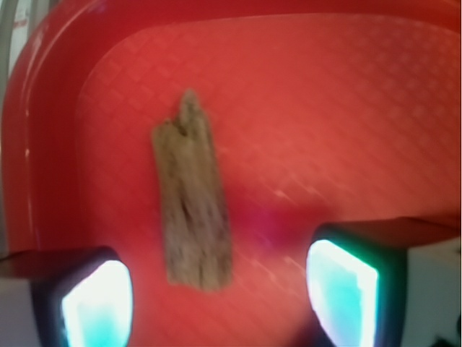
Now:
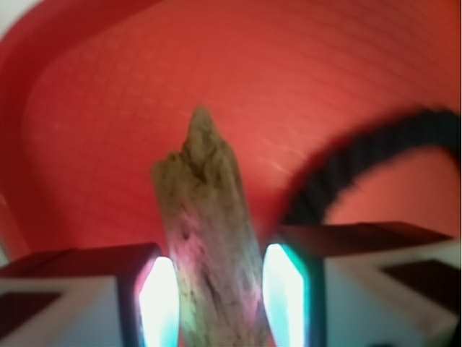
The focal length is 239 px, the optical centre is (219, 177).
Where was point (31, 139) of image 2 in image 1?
[82, 107]
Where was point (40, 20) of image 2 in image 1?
out of view
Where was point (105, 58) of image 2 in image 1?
[205, 51]
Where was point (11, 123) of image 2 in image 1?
[67, 79]
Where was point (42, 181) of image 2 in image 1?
[76, 159]
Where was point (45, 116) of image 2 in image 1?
[111, 88]
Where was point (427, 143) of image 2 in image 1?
out of view
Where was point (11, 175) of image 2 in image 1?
[43, 139]
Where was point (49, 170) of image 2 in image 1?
[90, 149]
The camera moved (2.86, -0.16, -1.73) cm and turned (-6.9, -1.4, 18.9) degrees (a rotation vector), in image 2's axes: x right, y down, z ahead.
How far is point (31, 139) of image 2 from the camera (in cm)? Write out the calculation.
Same point in image 1: (82, 107)
Lens distortion: too large to triangulate
Estimated depth ≈ 9.9 cm
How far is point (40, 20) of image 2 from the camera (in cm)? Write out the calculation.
Same point in image 1: out of view, so can't triangulate
Estimated depth ≈ 8.3 cm
